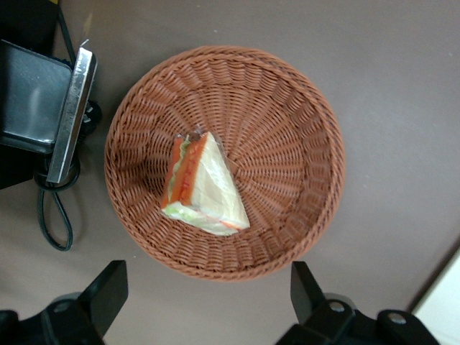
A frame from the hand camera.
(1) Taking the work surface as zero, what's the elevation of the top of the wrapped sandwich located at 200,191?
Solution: The top of the wrapped sandwich located at 200,191 is 13.5cm above the work surface.
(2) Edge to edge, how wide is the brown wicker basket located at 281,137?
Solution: From the image, the width of the brown wicker basket located at 281,137 is estimated at 28.7cm.
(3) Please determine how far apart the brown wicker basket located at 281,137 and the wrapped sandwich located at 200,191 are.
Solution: The straight-line distance between the brown wicker basket located at 281,137 and the wrapped sandwich located at 200,191 is 14.4cm.
